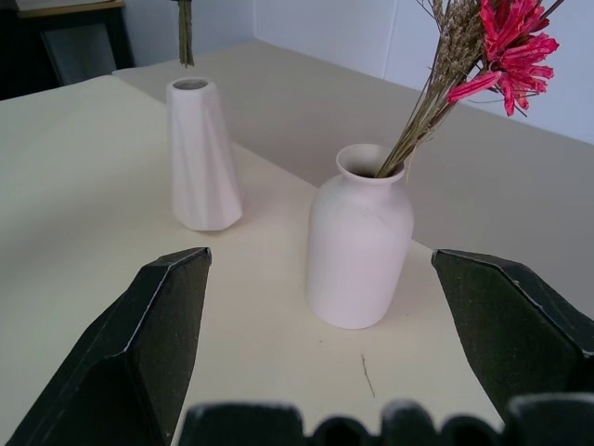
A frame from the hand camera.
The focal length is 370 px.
closer one (the surface at (316, 57), the surface at (161, 267)): The surface at (161, 267).
the surface at (373, 81) distance to camera: 0.773 meters.
depth at the surface at (538, 353): 0.065 meters.
the surface at (516, 321) range from camera: 0.070 meters.
measured depth of the surface at (161, 293): 0.069 meters.
the surface at (161, 267) to the surface at (316, 57) straight line: 0.868 meters.
